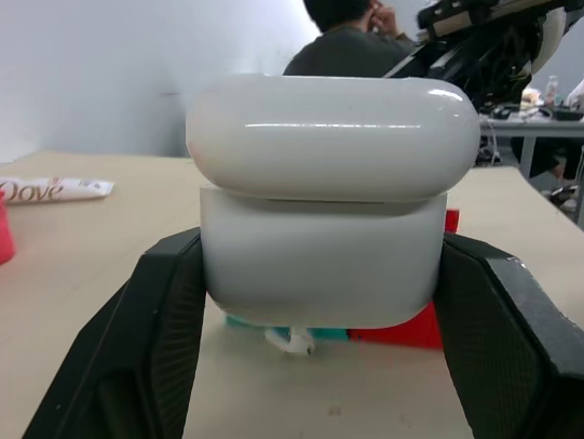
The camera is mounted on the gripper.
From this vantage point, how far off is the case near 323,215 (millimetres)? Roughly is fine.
83 mm
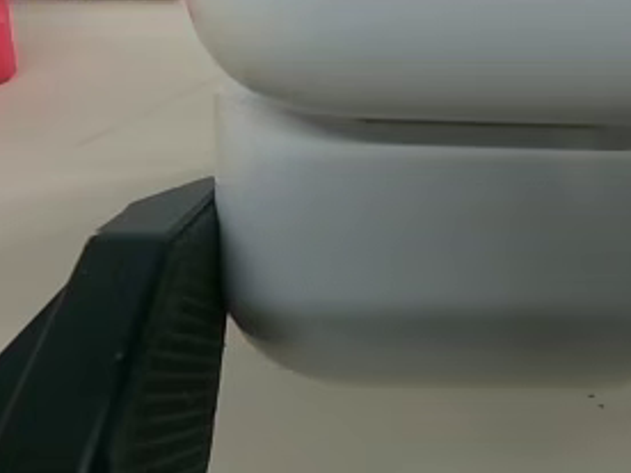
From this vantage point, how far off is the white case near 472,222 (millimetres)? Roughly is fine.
80 mm
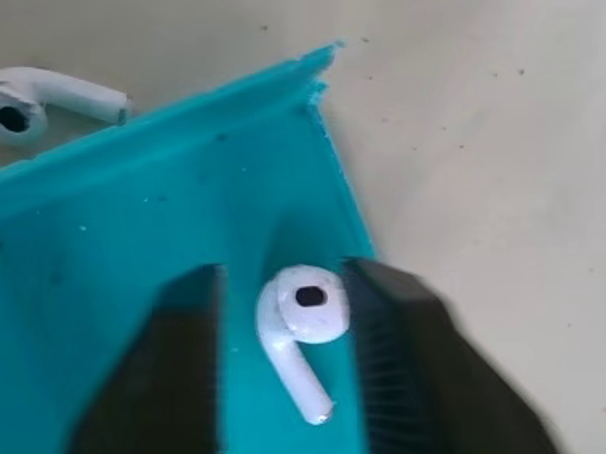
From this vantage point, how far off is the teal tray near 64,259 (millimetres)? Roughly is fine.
133 mm
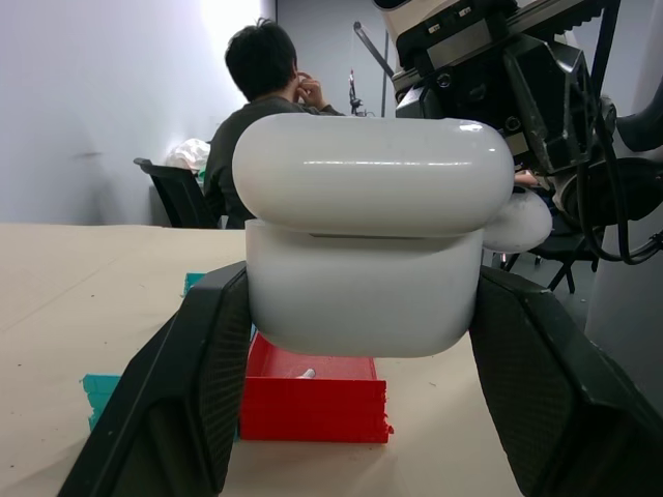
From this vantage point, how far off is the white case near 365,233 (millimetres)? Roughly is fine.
79 mm
